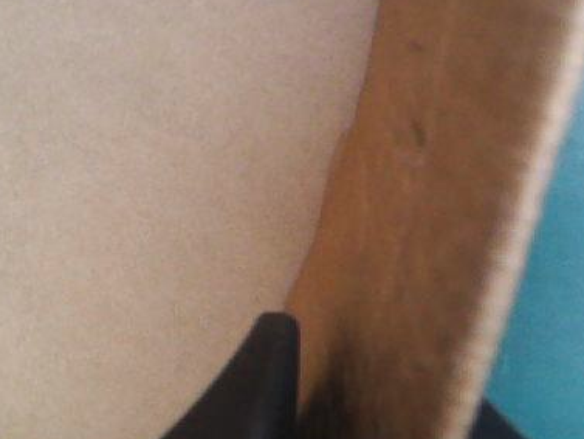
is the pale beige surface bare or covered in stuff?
The part in view is mostly bare, with just a dark tip in front of it near the bottom.
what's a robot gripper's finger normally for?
It's normally used for grasping and holding objects.
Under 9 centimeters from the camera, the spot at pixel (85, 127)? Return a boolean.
false
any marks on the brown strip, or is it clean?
It has a couple of small dark marks near the top.
